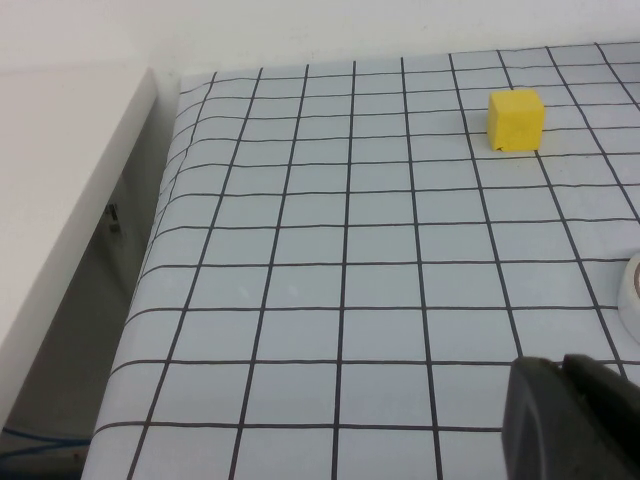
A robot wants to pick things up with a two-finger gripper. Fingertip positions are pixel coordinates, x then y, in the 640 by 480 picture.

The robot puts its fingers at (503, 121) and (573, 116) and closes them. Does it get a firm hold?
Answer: No

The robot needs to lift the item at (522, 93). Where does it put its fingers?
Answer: [[476, 135], [547, 130]]

